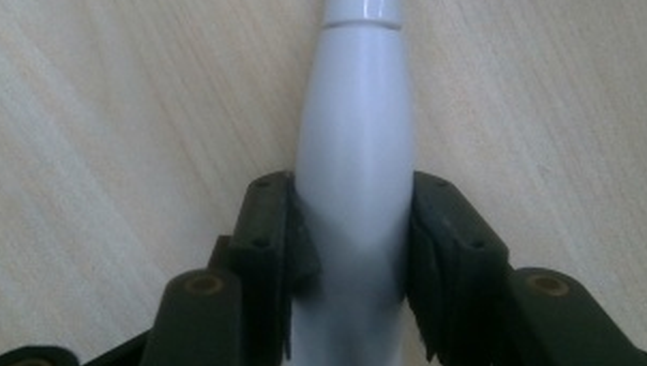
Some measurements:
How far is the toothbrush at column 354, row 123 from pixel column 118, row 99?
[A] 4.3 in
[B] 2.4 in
B
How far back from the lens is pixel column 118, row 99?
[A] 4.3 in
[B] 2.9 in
A
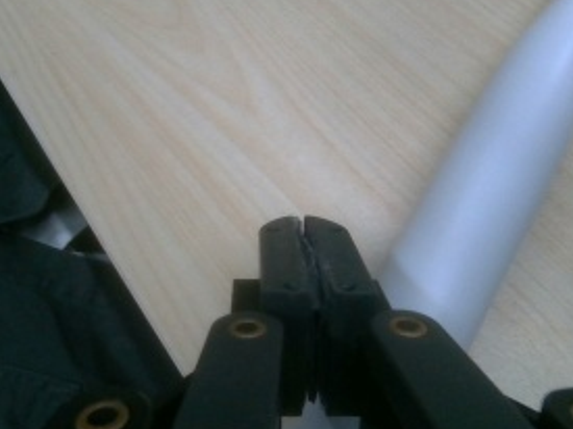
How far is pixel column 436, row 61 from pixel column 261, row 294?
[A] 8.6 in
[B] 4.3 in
B
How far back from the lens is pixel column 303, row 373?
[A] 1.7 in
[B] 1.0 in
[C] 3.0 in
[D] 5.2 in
C
